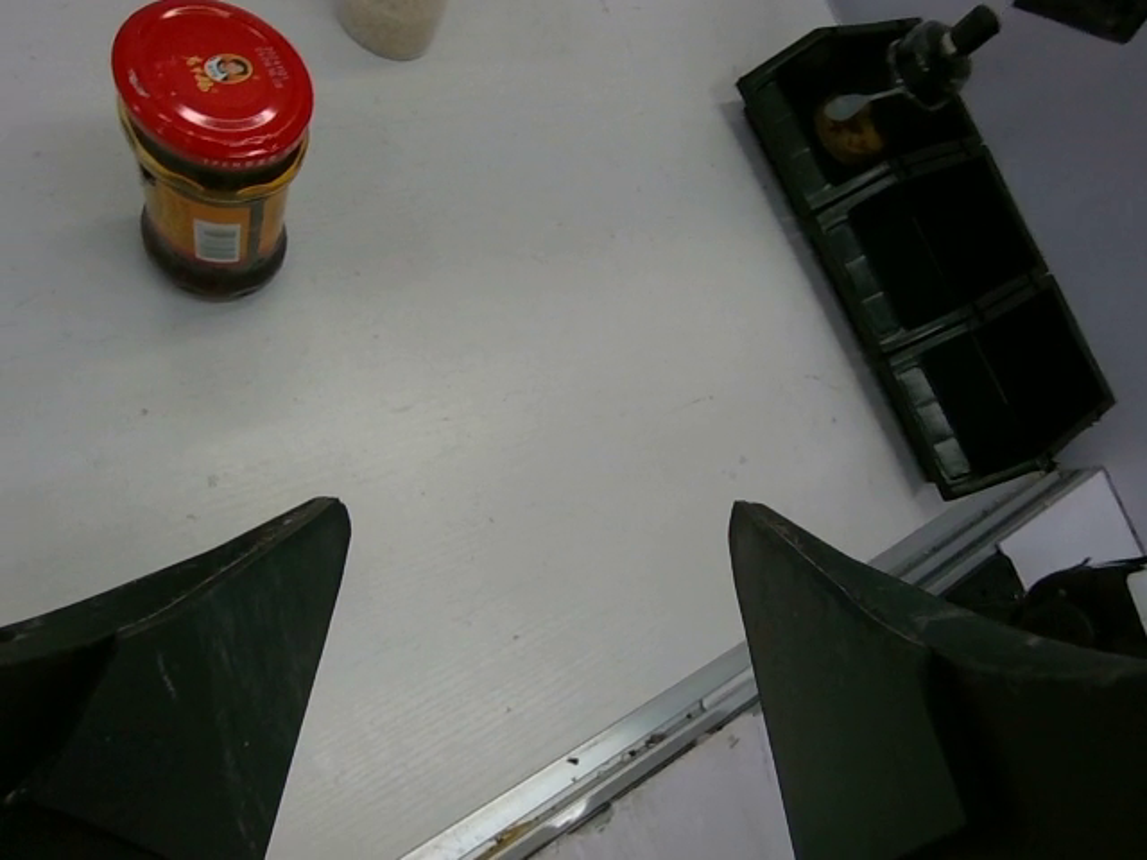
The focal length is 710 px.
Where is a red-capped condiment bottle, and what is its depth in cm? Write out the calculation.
Location: (212, 153)
Edge pixels: (135, 158), (309, 132)
Size in the image = sqrt((309 - 135)^2 + (158 - 132)^2) = 176 px
Actual size: about 6.3 cm
Distance = focal length * actual size / size in the image = 710 * 6.3 / 176 = 25.4 cm
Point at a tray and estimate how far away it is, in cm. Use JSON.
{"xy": [932, 430], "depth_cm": 53.0}
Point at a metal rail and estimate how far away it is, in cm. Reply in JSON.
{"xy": [717, 690], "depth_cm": 43.4}
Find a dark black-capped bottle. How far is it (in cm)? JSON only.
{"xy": [927, 65], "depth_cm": 51.6}
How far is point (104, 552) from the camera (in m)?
0.313
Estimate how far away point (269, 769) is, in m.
0.112
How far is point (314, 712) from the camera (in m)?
0.335
